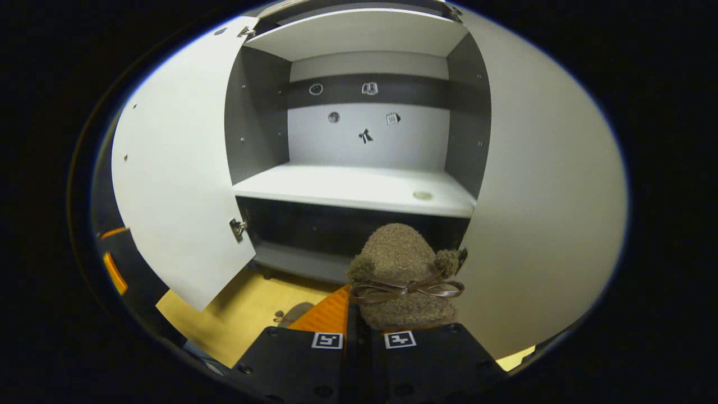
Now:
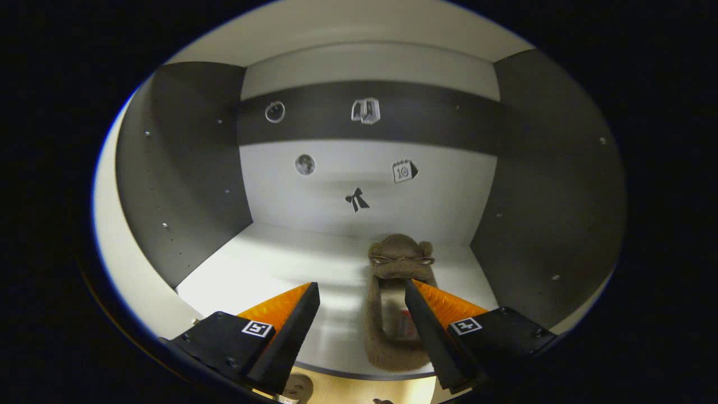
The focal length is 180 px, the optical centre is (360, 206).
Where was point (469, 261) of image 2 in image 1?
[443, 174]
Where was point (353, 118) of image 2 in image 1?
[363, 92]
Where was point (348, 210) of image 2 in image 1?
[360, 143]
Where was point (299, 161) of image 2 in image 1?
[330, 116]
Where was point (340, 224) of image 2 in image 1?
[354, 154]
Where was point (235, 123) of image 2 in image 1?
[286, 96]
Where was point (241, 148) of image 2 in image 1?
[289, 111]
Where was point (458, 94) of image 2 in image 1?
[422, 77]
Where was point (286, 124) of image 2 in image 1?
[323, 96]
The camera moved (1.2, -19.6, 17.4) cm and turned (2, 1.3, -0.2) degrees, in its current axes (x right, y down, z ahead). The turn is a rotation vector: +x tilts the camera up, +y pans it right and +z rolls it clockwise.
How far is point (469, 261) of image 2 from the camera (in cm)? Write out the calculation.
Match in image 1: (443, 174)
Lens distortion: too large to triangulate
Estimated depth ≈ 26.8 cm
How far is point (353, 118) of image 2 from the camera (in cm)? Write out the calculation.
Match in image 1: (363, 92)
Lens distortion: too large to triangulate
Estimated depth ≈ 24.8 cm
